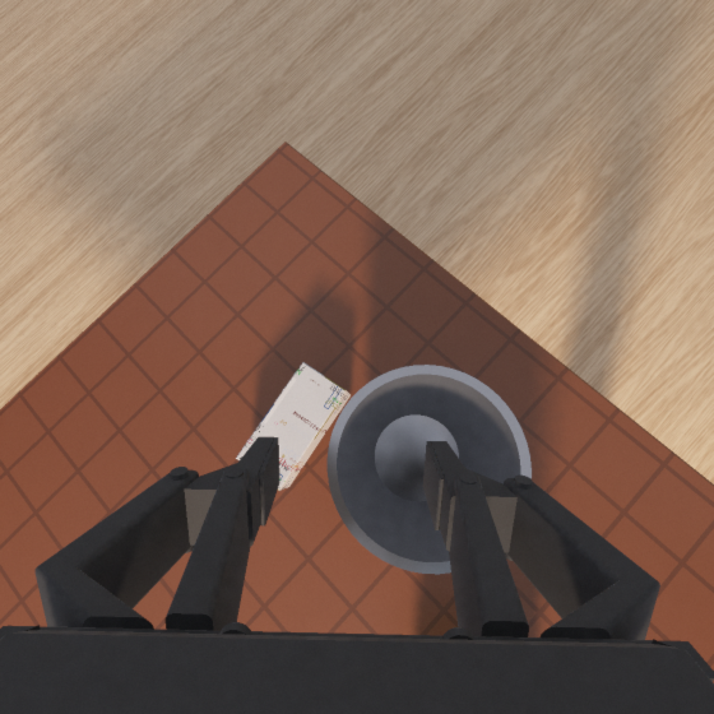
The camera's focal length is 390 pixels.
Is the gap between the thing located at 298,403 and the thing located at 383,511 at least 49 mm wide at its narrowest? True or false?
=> False
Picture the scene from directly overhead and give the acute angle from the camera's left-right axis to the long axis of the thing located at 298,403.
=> 56 deg
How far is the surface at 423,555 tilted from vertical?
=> 1 deg
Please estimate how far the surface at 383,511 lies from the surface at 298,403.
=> 88 mm
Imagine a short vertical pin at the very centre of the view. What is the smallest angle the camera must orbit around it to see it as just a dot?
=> 14 deg
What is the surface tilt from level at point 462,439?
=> 74 deg
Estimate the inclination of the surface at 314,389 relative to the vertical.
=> 90 deg
